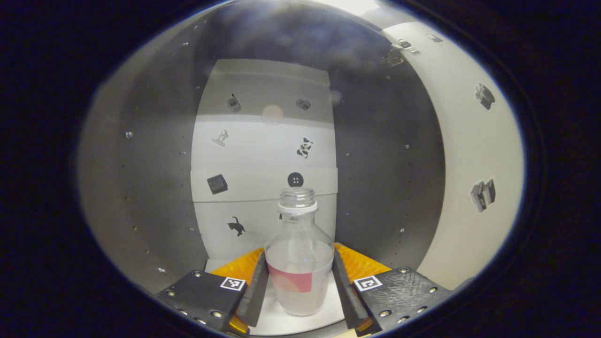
the back wall at (263, 155) depth estimate (inches)	13
the spot at pixel (224, 183) distance from viewpoint (inches)	12
depth of the spot at pixel (277, 191) (inches)	14
which farther the spot at pixel (223, 271) or the spot at pixel (409, 85)	spot at pixel (409, 85)
estimated depth of the bottle at (299, 263) (inches)	4
the spot at pixel (238, 91) distance from viewpoint (inches)	13
farthest of the spot at pixel (290, 156) and the spot at pixel (295, 279)	spot at pixel (290, 156)
the back wall at (263, 155) / the bottle at (299, 263) distance (inches)	11
